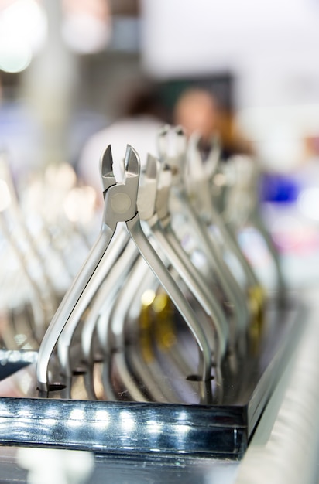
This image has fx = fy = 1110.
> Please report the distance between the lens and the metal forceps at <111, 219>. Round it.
about 54 cm
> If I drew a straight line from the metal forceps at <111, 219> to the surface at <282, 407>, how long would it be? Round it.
about 13 cm
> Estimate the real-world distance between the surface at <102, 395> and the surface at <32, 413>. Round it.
about 3 cm
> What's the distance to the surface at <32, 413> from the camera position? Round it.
about 53 cm
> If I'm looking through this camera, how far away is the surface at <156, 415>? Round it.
about 52 cm
